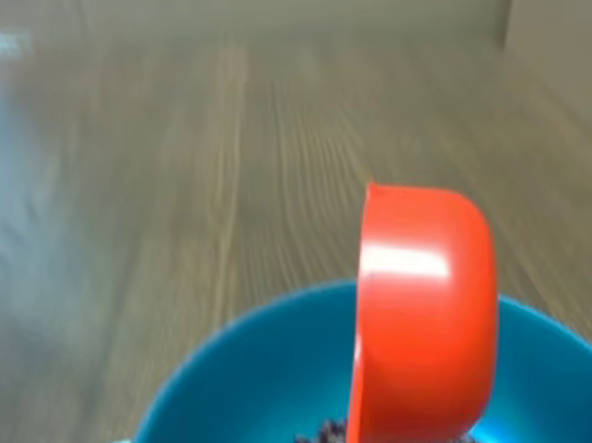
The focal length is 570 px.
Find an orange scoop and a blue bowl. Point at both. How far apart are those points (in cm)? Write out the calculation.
Orange scoop: at (425, 339), depth ≈ 10.9 cm
Blue bowl: at (255, 391), depth ≈ 23.0 cm
Offset in the image plane ≈ 6.7 cm
Depth offset = 23.0 - 10.9 = 12.1 cm
Straight-line distance = √(offset in the image plane² + depth offset²) = √(6.7² + 12.1²) = 13.8 cm
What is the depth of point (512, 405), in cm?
23.8
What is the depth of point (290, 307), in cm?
22.9
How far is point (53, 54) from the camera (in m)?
0.78
